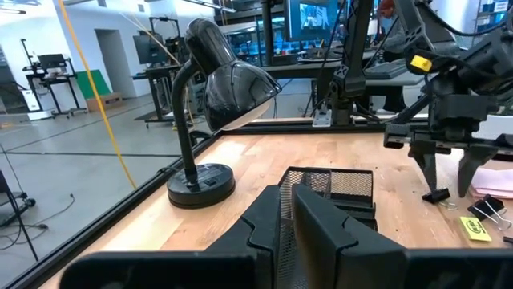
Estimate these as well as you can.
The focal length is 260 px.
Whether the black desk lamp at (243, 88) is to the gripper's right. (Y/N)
N
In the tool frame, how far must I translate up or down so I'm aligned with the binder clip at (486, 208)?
down by 5.4 inches
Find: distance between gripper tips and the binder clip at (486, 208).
14.9 inches
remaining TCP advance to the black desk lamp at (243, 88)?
10.2 inches
